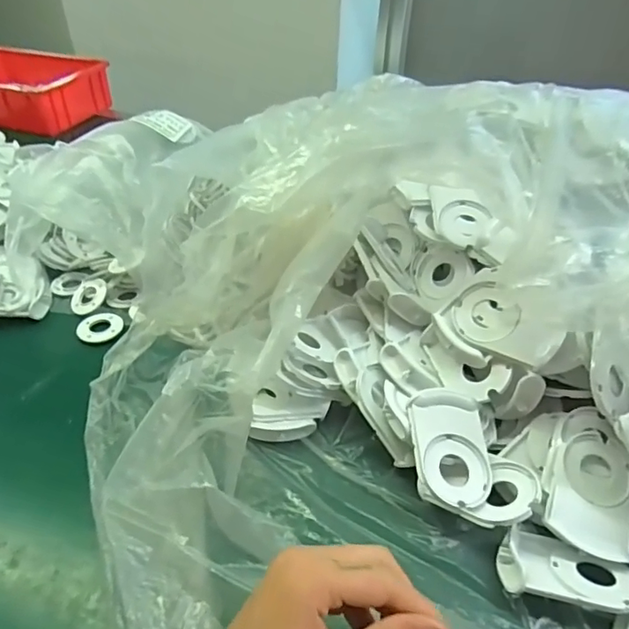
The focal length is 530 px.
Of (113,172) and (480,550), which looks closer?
(480,550)

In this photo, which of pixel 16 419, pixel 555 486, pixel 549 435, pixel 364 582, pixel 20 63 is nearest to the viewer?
pixel 364 582

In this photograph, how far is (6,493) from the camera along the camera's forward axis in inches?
16.14

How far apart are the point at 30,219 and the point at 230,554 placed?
16.58 inches

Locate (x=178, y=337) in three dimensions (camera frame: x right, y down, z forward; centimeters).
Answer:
(-13.4, 2.3, 51.9)

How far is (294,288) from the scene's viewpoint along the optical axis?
0.41 m

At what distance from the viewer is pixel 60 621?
1.083 feet

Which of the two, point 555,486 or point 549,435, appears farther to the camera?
point 549,435

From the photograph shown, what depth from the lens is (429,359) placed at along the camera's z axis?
0.44 meters

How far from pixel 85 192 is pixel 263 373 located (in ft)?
1.13

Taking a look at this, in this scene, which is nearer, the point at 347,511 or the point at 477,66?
the point at 347,511

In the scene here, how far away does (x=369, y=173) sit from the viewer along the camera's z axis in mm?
402

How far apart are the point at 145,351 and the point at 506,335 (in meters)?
0.32

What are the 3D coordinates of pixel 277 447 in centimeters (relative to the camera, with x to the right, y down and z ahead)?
(-3.1, 11.1, 44.0)

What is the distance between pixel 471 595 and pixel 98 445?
0.978 feet

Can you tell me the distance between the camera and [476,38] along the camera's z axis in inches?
57.18

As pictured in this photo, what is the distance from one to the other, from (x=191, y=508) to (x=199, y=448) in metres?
0.04

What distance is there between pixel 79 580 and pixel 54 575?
0.059ft

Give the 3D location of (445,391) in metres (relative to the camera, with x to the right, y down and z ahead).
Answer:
(0.100, 0.059, 0.401)

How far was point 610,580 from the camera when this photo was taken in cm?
33.6

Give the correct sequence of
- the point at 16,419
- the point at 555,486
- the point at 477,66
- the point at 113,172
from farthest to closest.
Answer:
the point at 477,66 > the point at 113,172 > the point at 16,419 > the point at 555,486

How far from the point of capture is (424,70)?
1524 mm

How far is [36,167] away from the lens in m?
0.57
